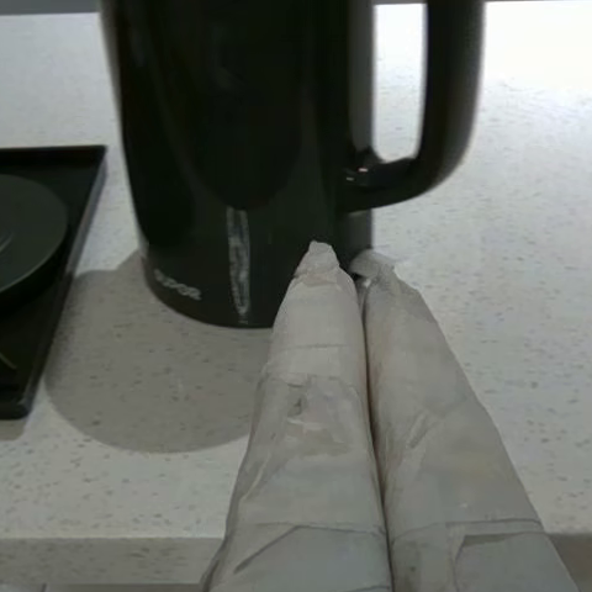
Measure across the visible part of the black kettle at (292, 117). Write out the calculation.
Real size ≈ 16.2 cm
Edge pixels: (120, 117), (472, 117)
Apparent size = 472 - 120 = 352 px
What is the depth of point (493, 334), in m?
0.419
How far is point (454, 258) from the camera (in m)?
0.466
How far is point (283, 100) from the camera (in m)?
0.344
